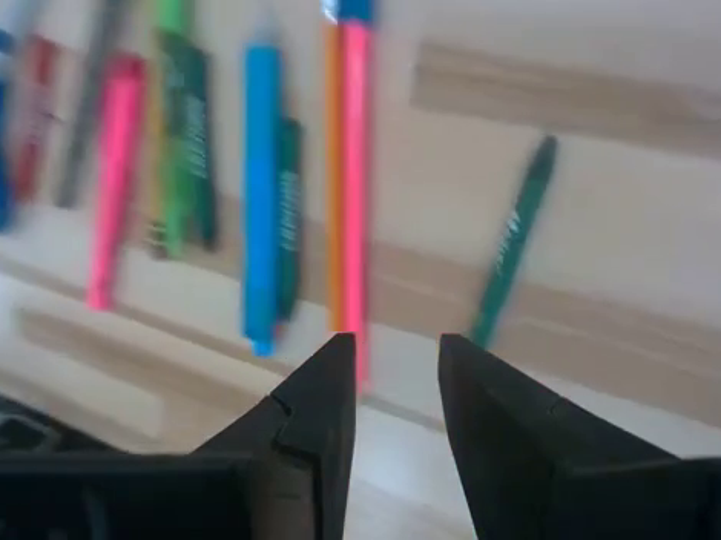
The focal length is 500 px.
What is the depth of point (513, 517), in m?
0.070
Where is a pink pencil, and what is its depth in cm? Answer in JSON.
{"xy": [126, 86], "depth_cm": 21.4}
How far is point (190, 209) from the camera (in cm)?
22.8
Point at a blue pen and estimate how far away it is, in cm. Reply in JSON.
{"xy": [263, 59], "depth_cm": 18.9}
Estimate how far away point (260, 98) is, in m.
0.194
